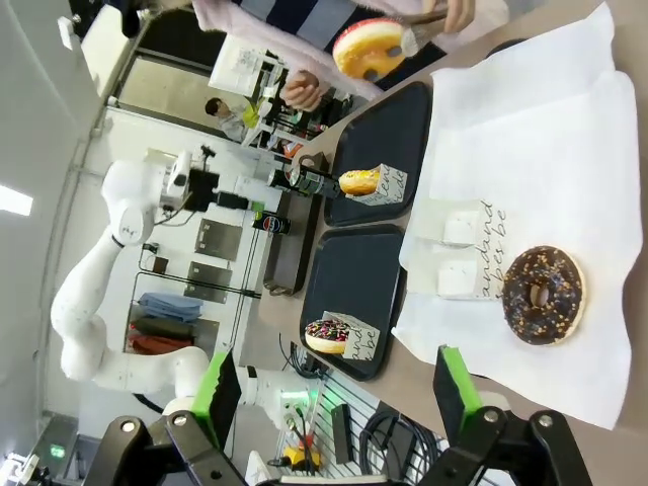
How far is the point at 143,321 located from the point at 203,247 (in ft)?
3.522

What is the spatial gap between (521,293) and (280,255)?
29.80 inches

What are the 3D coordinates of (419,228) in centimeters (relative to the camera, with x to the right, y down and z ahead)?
(13.0, -3.4, 46.1)

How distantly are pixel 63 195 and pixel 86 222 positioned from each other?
17.70 inches

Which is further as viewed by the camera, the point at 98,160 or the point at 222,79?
the point at 98,160

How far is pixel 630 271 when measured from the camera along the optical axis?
0.228 metres

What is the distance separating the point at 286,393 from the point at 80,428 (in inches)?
164.39

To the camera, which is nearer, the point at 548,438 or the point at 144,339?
the point at 548,438

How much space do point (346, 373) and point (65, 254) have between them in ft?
13.564

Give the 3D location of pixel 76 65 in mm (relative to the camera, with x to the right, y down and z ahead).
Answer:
(-2204, -1723, 2531)

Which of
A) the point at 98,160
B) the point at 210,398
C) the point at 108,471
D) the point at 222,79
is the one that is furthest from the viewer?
the point at 98,160

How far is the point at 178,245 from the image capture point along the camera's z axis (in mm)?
3903

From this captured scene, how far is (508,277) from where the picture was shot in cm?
32.2

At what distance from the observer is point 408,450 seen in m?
0.602

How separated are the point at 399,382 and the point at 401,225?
0.792 feet

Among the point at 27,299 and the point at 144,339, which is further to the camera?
the point at 144,339

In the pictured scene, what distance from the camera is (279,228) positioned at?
0.976 meters

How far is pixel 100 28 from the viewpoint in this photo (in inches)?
114.96

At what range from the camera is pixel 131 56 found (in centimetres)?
374.6

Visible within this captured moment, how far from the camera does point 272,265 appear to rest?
104.5 centimetres

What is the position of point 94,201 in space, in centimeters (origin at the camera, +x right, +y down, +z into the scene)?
(-253.7, -59.6, 363.6)

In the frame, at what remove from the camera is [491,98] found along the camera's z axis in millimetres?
406

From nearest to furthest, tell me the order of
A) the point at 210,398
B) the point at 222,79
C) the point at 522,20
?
the point at 210,398
the point at 522,20
the point at 222,79
